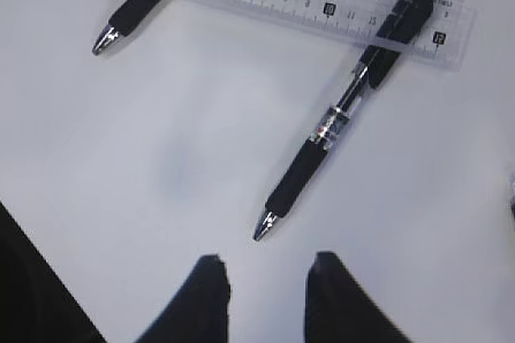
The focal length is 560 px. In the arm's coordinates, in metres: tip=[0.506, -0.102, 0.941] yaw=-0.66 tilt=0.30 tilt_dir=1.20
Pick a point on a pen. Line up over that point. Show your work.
Pen: pixel (411, 12)
Going straight down, the gripper lands at: (284, 159)
Error right in the image ≈ 0.058 m
Error up in the image ≈ 0.068 m
Image right, in the arm's axes = (cos(yaw), sin(yaw)) = (cos(-0.66), sin(-0.66)) = (0.790, -0.613)
Image up, in the arm's axes = (-sin(yaw), cos(yaw)) = (0.613, 0.790)
Move = error right × image right + error up × image up = 0.058 × (0.790, -0.613) + 0.068 × (0.613, 0.790) = (0.088, 0.018) m
Goal = tip + move = (0.506, -0.102) + (0.088, 0.018) = (0.594, -0.084) m
Distance to move = √(0.088² + 0.018²) = 0.090 m
Lined up already (within 0.02 m)? 0.090 ≥ 0.02, so no
